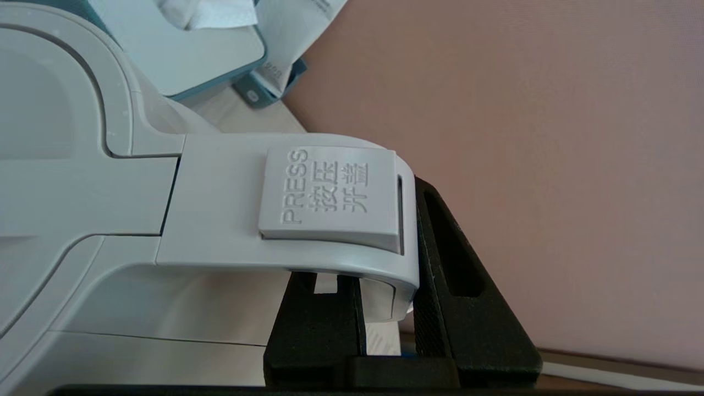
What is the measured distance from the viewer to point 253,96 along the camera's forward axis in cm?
37.0

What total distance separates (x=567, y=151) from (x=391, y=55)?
203 millimetres

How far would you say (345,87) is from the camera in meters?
0.391

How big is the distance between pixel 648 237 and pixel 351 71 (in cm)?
38.3

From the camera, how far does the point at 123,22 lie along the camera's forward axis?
218 millimetres

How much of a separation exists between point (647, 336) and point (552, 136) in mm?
409

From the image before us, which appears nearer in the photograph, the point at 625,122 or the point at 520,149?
the point at 625,122

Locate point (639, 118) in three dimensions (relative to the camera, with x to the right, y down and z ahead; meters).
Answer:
(0.254, -0.071, 0.309)

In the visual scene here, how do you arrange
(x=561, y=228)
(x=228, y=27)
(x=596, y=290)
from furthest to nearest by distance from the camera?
(x=596, y=290), (x=561, y=228), (x=228, y=27)

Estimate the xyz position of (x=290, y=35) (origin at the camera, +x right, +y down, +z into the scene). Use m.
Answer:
(-0.059, -0.154, 0.332)

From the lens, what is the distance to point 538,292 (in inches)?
21.47

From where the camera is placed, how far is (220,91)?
0.359 m

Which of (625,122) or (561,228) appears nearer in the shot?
(625,122)

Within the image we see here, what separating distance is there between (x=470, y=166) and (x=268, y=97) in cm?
23.9

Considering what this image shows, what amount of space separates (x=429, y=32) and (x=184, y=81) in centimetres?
21.2

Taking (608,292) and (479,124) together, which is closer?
(479,124)

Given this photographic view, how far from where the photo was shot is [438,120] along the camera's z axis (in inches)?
15.04

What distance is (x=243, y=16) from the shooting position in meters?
0.275

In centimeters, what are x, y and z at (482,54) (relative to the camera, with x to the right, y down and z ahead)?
(11.6, -12.9, 31.5)

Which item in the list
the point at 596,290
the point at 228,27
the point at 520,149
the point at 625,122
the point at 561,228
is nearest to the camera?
the point at 228,27

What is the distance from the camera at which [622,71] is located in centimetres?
28.7

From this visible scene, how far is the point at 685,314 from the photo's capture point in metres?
0.467

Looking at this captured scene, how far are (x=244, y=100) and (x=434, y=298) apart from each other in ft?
1.171
